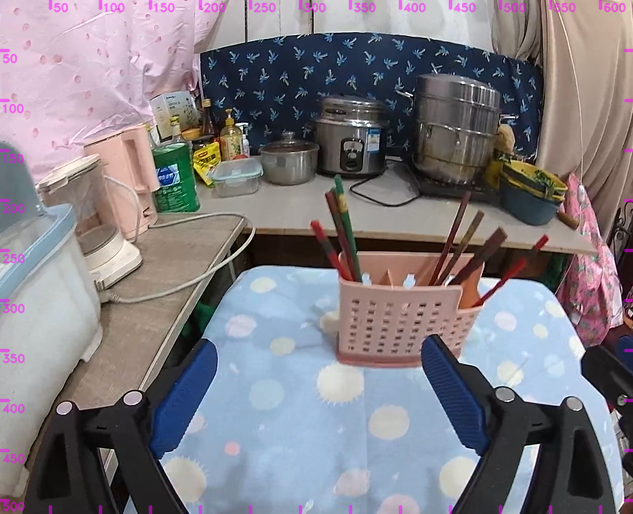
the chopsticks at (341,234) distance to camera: 30.0 cm
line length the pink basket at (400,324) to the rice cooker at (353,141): 62.9 cm
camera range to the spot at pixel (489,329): 39.0 cm
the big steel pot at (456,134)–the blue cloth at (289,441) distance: 77.4 cm
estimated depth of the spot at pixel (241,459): 24.7 cm
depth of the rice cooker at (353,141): 77.4 cm
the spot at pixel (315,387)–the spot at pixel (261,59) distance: 110.7 cm
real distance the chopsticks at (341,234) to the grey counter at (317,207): 41.2 cm
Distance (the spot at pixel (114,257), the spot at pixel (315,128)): 68.9 cm
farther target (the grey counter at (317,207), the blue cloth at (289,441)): The grey counter
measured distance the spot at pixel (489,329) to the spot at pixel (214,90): 123.7 cm
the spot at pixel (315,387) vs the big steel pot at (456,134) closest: The spot at pixel (315,387)
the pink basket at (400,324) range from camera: 31.0 cm
